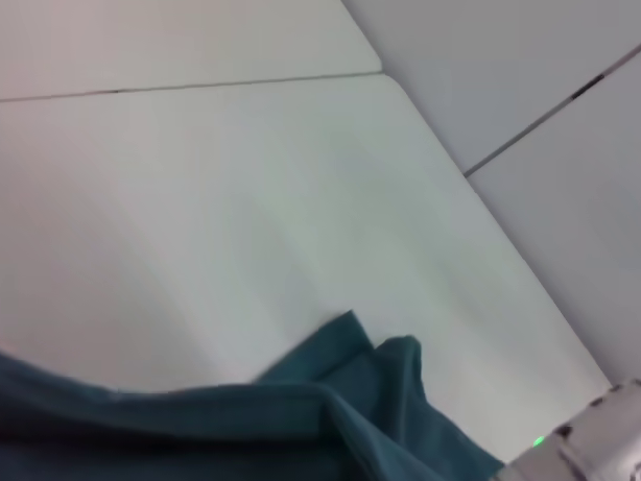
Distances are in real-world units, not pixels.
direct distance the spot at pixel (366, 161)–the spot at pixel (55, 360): 43 centimetres
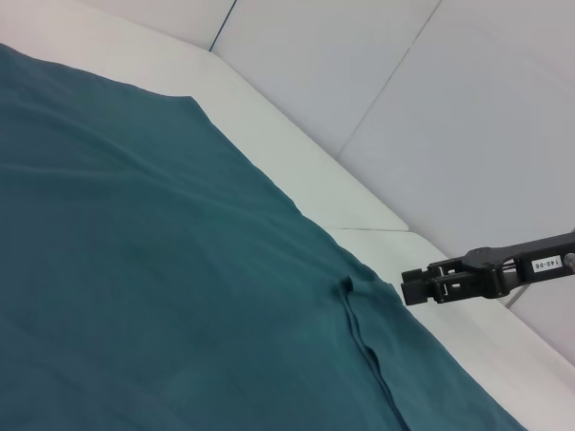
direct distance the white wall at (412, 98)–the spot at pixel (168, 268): 62 centimetres
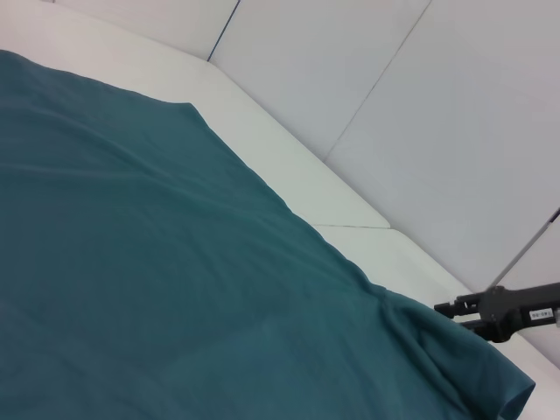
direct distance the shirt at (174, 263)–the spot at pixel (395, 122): 60 centimetres
